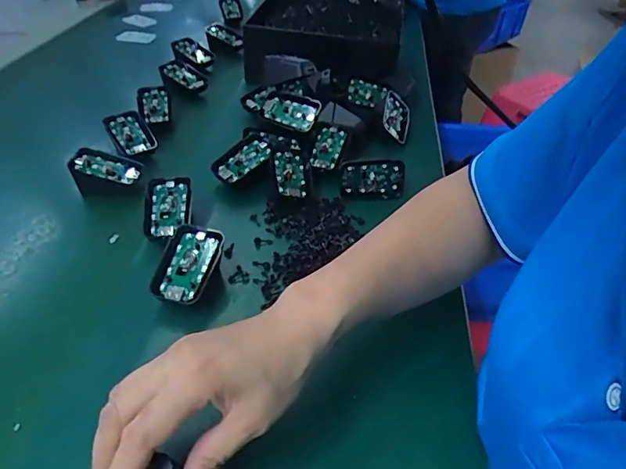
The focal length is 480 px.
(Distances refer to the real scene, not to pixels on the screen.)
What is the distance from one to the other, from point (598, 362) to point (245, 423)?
0.559 ft

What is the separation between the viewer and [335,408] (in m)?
0.332

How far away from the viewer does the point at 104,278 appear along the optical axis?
2.769 ft

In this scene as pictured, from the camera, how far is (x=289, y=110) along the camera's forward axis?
0.557 metres

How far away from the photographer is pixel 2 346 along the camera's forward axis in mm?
781

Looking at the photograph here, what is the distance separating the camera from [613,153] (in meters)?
0.217

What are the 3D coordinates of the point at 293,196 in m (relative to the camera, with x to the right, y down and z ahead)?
(-0.020, -0.038, 0.485)

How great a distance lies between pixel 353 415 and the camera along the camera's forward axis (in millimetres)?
332

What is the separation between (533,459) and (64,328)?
0.840 meters

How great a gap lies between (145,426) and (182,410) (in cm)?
1.8

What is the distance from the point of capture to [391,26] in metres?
0.812

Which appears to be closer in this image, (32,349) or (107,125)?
(107,125)

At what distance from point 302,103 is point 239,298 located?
0.841 feet

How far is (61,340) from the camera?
2.791ft

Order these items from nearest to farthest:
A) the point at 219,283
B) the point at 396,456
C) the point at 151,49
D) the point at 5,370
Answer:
the point at 396,456 < the point at 219,283 < the point at 5,370 < the point at 151,49

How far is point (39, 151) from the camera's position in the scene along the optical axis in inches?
33.14

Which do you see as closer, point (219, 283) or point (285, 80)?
point (219, 283)

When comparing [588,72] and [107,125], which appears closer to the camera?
[588,72]

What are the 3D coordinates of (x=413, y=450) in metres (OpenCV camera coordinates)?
(0.067, 0.144, 0.319)

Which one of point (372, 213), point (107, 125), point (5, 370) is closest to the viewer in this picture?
point (372, 213)

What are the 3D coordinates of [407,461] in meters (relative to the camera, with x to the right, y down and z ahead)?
(0.062, 0.149, 0.315)

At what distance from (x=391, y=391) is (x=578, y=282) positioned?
17.5 cm

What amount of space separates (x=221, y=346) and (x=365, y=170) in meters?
0.304
